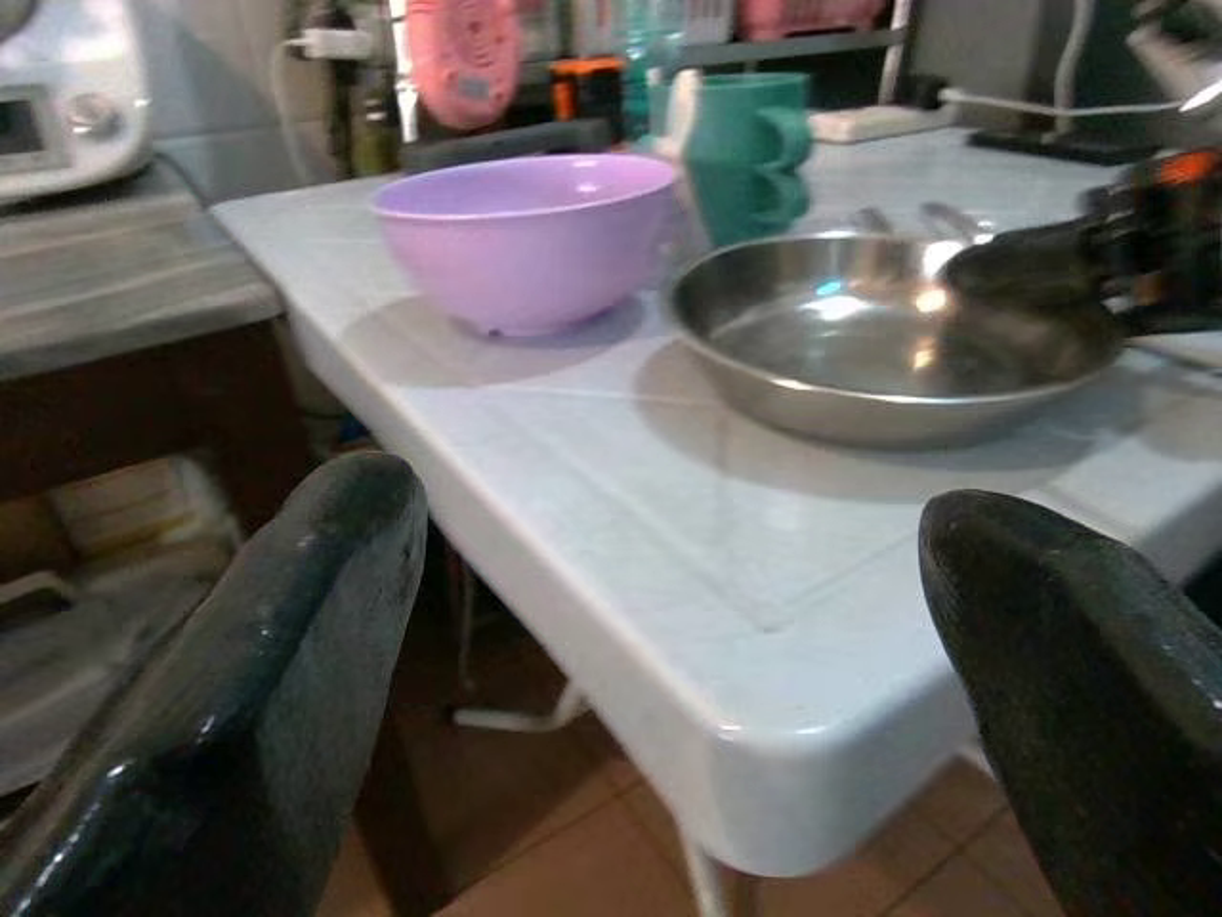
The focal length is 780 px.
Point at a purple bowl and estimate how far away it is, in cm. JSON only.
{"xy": [524, 247], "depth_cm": 31.0}
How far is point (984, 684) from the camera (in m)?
0.084
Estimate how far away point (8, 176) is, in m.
0.665
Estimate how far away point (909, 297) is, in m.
0.335
